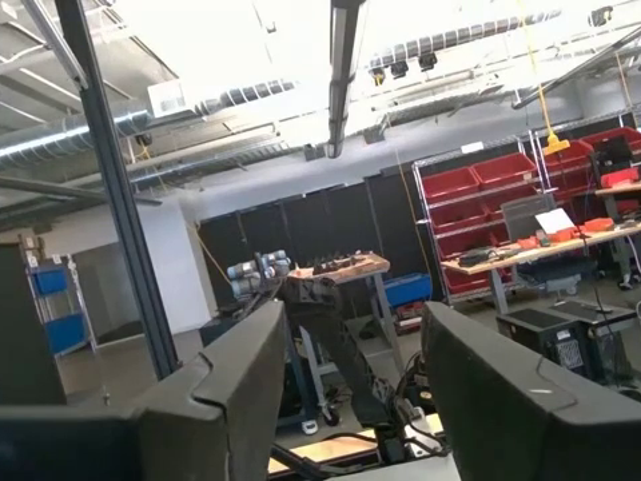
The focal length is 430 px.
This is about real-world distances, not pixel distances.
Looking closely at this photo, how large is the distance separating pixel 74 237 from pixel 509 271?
14.318 ft

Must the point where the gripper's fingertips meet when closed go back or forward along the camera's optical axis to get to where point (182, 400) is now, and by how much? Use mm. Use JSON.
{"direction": "back", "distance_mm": 51}

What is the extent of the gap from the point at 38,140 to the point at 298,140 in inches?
99.61

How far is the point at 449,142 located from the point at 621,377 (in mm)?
3323

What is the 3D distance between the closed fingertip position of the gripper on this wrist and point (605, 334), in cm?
246.7

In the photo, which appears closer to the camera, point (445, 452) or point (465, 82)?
point (445, 452)

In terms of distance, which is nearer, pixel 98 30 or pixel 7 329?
pixel 7 329

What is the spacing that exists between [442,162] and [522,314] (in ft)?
8.296

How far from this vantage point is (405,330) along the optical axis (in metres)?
4.384

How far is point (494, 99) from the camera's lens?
4983 mm

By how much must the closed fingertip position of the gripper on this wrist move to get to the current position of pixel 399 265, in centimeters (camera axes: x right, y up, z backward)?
(83.8, -24.6, -453.4)

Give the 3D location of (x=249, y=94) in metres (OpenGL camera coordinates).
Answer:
(-0.637, 1.299, -3.842)

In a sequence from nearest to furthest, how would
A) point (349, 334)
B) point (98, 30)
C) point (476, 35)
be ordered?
1. point (349, 334)
2. point (98, 30)
3. point (476, 35)

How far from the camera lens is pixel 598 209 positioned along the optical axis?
4135 millimetres

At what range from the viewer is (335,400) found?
3.141m

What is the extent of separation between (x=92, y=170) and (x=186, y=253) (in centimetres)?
132.2

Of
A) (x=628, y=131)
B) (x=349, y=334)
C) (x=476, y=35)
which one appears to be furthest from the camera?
(x=628, y=131)

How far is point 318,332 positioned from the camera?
0.689 m

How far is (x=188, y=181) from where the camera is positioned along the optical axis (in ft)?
16.671

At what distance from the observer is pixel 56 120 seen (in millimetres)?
3879

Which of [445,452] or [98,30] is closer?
[445,452]

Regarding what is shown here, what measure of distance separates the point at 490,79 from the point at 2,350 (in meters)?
5.063

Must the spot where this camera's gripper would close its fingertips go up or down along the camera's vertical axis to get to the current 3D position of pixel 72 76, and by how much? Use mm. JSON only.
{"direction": "up", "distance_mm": 302}

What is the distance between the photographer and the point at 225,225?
4892mm

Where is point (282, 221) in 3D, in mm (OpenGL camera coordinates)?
(-426, 214, -4829)

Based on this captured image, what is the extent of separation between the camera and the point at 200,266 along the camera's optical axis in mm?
4930

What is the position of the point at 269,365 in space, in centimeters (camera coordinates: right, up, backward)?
(-1.0, -2.3, -8.1)
